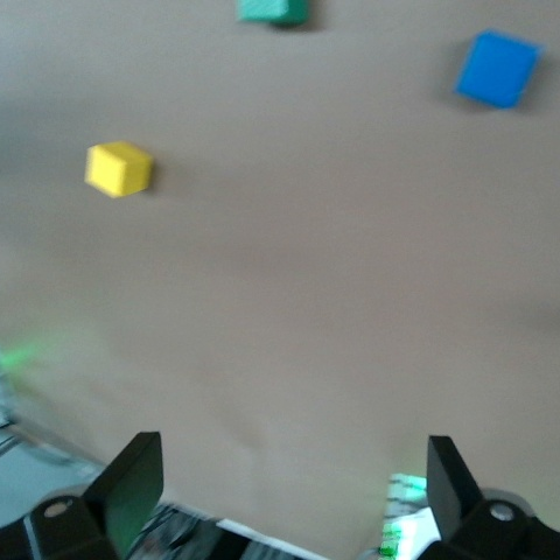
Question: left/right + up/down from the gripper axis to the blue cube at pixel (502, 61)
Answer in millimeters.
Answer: It's 155 mm to the right and 216 mm up.

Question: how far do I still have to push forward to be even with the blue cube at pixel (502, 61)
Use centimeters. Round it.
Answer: Around 23 cm to go.

